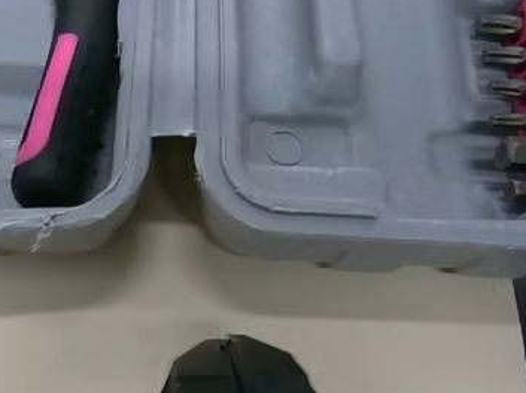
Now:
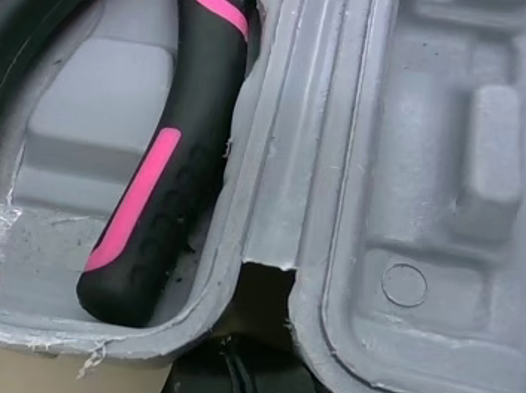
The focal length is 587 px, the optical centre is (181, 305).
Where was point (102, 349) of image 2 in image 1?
moved
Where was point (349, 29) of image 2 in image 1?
out of view
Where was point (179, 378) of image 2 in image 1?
on the gripper
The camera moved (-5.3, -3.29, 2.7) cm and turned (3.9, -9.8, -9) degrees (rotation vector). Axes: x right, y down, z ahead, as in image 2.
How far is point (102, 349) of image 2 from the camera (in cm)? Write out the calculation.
Match in image 1: it moved, so can't triangulate
Depth ≈ 7.9 cm
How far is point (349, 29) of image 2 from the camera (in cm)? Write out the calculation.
Match in image 1: out of view, so can't triangulate
Depth ≈ 9.6 cm
